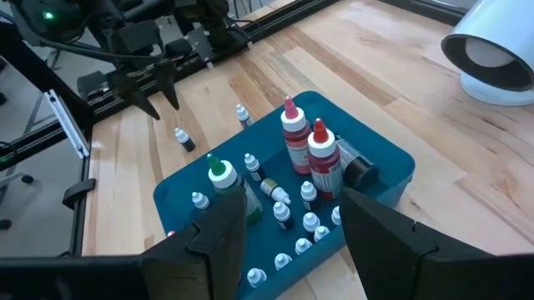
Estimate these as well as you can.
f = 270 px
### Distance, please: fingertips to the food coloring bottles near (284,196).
22.7 cm

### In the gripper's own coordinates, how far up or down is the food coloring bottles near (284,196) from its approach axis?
11.2 cm down

